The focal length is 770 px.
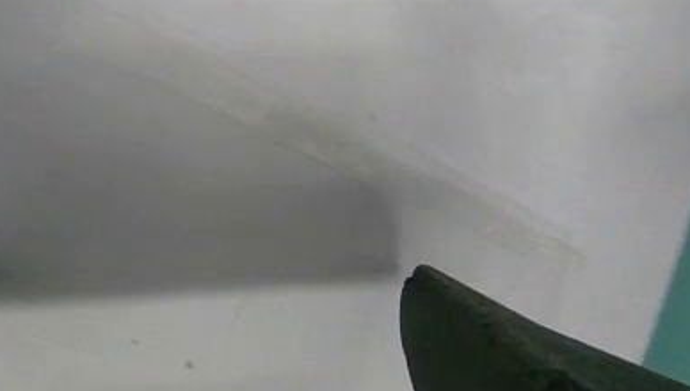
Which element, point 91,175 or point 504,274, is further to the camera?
point 504,274

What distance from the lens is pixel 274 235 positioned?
151mm

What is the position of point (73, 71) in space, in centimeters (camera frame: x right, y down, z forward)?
(-4.4, -2.0, 12.1)

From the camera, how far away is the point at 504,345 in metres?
0.11

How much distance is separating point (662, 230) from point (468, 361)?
7.1cm

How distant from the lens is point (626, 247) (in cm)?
17.3

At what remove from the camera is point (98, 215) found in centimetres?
13.8

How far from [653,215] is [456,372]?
0.216ft

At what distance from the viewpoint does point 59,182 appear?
132 millimetres

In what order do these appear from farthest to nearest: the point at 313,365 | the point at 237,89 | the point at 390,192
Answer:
the point at 313,365 → the point at 390,192 → the point at 237,89

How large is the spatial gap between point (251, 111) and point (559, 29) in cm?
5.3

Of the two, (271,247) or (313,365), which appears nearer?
(271,247)

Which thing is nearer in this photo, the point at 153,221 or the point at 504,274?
the point at 153,221

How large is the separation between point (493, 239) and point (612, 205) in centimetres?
2.4

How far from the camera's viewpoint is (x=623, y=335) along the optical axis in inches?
7.50

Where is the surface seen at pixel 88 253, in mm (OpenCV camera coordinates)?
(-50, 11, 143)

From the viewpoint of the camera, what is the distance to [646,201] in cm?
16.7

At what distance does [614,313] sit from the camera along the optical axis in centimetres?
18.5

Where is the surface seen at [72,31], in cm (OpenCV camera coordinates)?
(-4.3, -2.6, 11.7)

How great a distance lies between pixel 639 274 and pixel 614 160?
3.4 centimetres

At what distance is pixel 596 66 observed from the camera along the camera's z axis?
0.474 feet

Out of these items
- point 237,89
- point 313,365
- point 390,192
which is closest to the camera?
point 237,89

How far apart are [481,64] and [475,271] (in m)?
0.05
